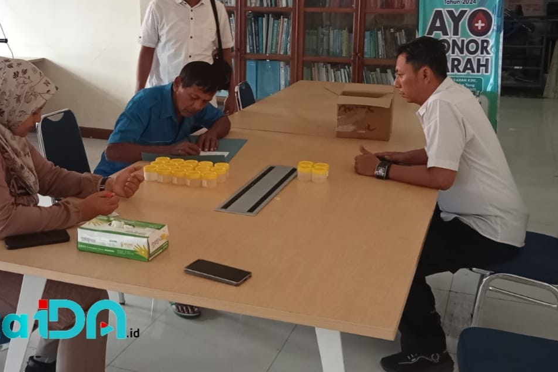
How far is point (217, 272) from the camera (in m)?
1.440
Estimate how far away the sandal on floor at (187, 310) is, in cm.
262.1
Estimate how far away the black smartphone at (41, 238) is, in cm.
162.4
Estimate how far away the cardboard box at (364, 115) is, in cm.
285.5
